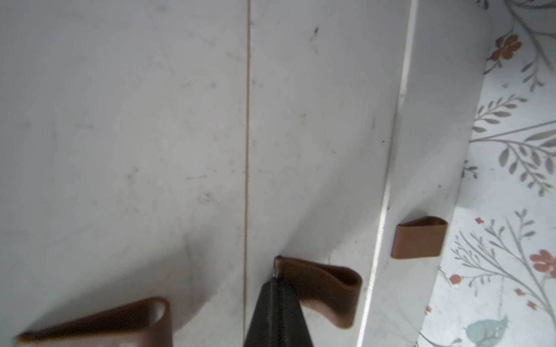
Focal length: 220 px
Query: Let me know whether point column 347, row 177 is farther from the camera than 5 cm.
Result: Yep
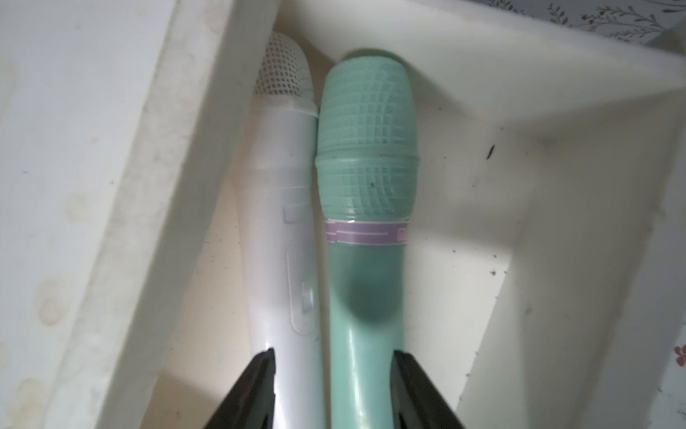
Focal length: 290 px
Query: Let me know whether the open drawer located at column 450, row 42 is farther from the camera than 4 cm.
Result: Yep
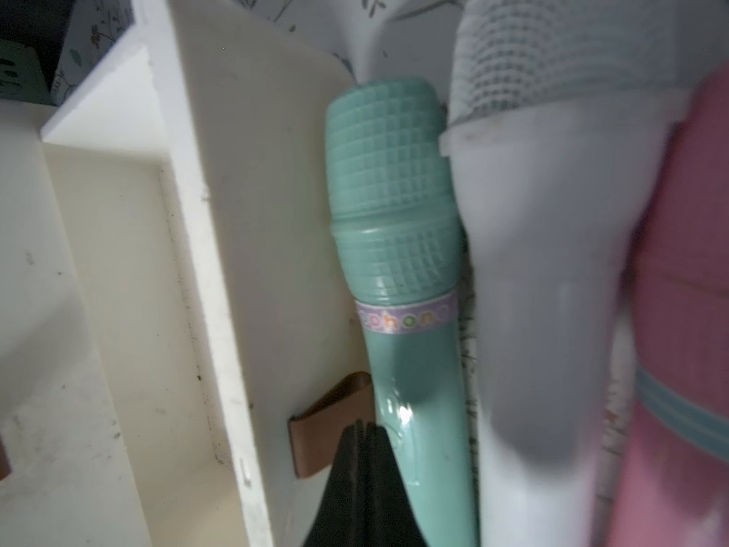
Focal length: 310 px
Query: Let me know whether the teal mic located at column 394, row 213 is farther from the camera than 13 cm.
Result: Nope
